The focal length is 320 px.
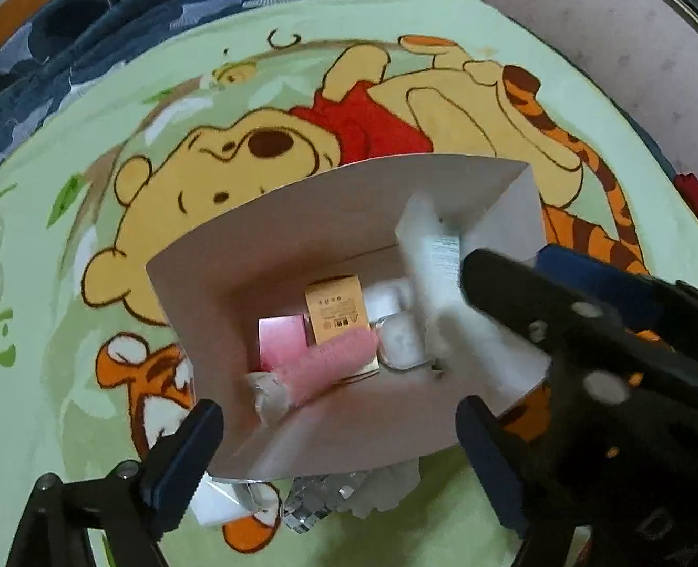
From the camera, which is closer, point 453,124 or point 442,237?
point 442,237

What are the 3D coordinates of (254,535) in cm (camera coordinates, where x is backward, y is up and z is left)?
(-22.8, -23.7, 8.9)

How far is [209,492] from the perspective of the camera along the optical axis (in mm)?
215

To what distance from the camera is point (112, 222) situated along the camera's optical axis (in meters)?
0.33

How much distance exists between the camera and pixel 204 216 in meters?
0.32

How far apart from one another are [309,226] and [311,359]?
97mm

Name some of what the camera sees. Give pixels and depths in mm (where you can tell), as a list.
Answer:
- white box (223, 260)
- pink roll (328, 375): 227 mm
- pink block (282, 336): 239 mm
- cartoon blanket (86, 328): 285 mm
- gold carton (334, 312): 254 mm

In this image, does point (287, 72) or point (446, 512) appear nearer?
point (446, 512)

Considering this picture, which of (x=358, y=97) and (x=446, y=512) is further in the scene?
(x=358, y=97)

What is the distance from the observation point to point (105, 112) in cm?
39.6

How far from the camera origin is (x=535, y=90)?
0.46m

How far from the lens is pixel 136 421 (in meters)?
0.26

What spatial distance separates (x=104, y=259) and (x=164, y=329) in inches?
5.30

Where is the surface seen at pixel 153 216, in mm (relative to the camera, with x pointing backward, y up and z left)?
(-326, 83, 228)

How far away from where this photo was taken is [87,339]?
28.1cm

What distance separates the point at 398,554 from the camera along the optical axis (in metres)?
0.22

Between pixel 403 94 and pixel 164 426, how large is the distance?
1.685ft

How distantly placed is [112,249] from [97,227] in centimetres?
5.3
